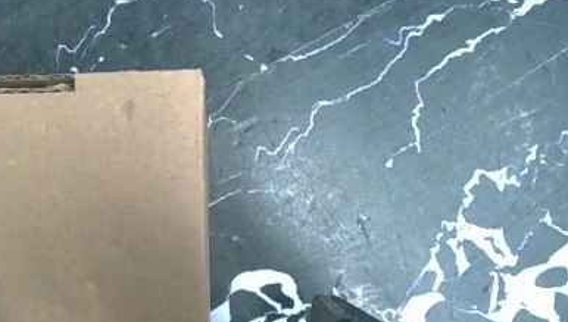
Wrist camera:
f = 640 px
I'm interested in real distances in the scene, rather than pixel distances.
The distance from the spot at pixel (x=281, y=3) to the spot at pixel (x=437, y=262) is 0.092 m.
Measured from the camera, the spot at pixel (x=90, y=249) is 0.142 m away.
The spot at pixel (x=187, y=130) lies at roughly 0.147 m from the camera.
The spot at pixel (x=459, y=210) has a depth from the camera of 0.203 m.
distance from the spot at pixel (x=90, y=249) to the spot at pixel (x=300, y=181) is roughly 0.077 m
The camera sees the spot at pixel (x=527, y=19) at a depth of 0.211 m.
The spot at pixel (x=300, y=181) lies at roughly 0.200 m from the camera.
Seen from the camera, the spot at pixel (x=437, y=262) lies at a depth of 0.201 m.
